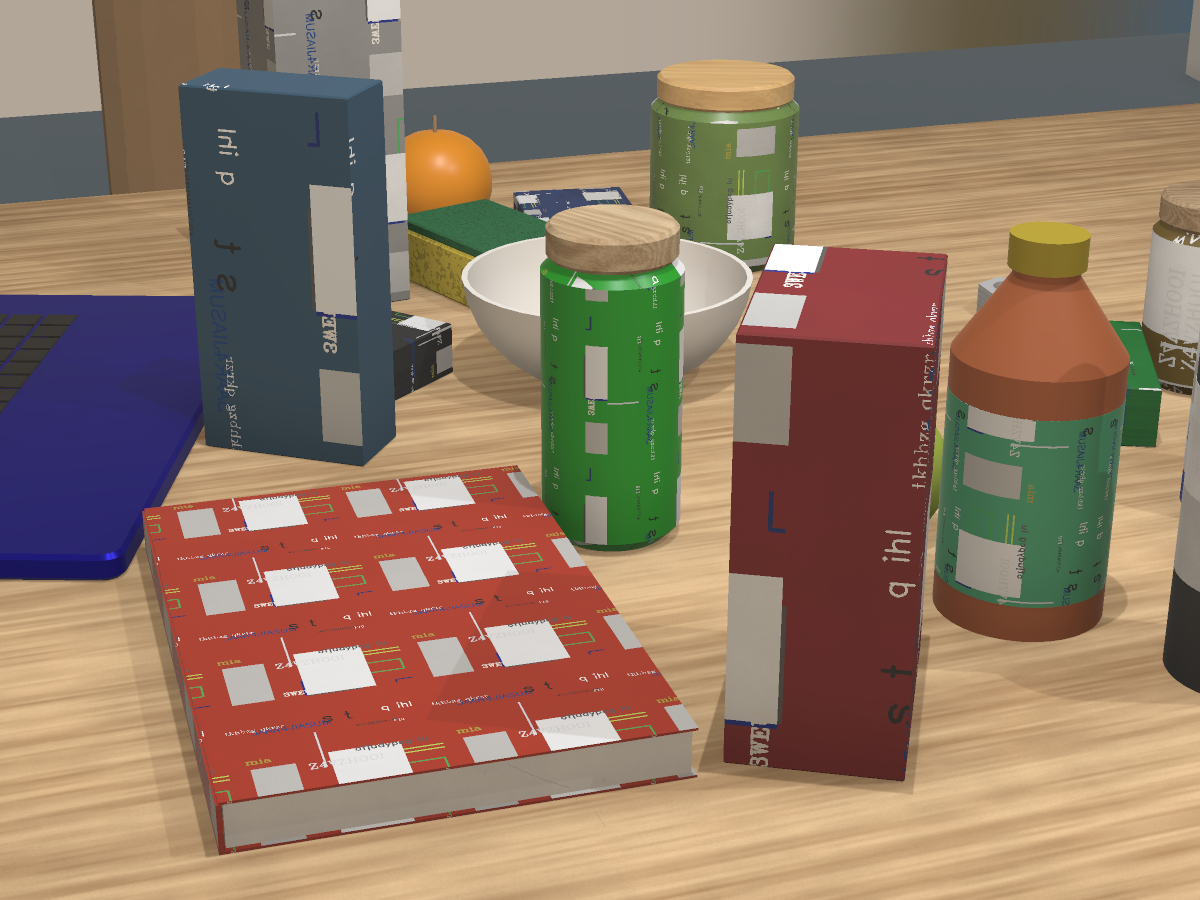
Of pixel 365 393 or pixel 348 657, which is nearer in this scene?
pixel 348 657

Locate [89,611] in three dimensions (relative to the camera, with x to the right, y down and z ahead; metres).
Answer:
(-0.205, 0.065, 0.825)

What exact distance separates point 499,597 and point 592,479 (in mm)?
87

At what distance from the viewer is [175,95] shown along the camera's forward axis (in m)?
3.303

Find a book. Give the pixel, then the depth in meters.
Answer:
(400, 658), 0.748 meters

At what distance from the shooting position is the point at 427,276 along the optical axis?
120.2 cm

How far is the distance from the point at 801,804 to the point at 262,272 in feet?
1.271

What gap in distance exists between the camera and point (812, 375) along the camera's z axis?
657 mm

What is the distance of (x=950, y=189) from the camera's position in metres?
1.416

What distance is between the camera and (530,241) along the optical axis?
43.88 inches

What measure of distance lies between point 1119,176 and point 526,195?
442 mm

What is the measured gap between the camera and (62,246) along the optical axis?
1286mm

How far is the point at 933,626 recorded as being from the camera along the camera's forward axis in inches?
32.07

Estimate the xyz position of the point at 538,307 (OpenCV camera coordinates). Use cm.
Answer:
(-3.3, -7.7, 111.4)

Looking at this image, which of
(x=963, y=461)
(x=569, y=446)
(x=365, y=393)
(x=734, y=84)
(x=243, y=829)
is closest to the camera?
(x=243, y=829)

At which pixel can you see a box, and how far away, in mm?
(831, 508), 674 mm

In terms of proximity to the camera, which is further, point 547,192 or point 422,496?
point 547,192

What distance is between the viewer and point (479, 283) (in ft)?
3.549

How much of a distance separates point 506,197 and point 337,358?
0.471 metres
